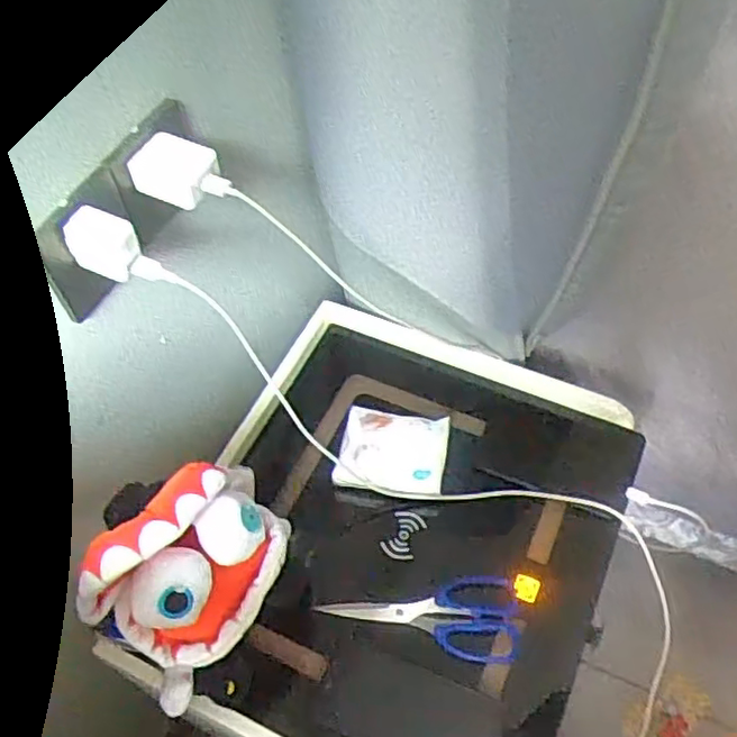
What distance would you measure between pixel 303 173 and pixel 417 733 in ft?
1.904

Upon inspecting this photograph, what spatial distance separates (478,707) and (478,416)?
0.981ft

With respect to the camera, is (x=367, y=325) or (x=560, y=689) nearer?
(x=560, y=689)

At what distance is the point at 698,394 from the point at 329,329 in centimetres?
46.9

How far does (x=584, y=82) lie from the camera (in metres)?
0.714

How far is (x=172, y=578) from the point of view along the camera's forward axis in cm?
51.1

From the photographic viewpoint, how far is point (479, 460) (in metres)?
0.766

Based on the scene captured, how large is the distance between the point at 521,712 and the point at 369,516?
0.240 metres

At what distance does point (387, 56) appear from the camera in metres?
0.667

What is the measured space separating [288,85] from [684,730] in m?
0.959

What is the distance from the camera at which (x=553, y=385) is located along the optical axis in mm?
789

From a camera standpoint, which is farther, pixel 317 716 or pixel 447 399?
pixel 447 399

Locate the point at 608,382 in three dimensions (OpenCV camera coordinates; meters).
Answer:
(0.287, 0.017, 0.874)

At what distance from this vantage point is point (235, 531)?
54.6cm

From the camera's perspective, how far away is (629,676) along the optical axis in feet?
3.386

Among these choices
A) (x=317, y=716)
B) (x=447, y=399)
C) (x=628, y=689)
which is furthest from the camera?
(x=628, y=689)

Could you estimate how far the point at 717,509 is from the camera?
947mm

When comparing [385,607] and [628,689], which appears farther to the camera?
[628,689]

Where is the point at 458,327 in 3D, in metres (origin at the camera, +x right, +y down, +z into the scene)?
(0.097, -0.044, 0.787)

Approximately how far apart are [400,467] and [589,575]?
20.4 centimetres

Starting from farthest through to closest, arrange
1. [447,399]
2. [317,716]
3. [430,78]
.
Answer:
1. [447,399]
2. [430,78]
3. [317,716]

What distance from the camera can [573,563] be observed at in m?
0.697

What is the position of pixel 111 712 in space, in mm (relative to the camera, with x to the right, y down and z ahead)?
(-317, 425, 902)
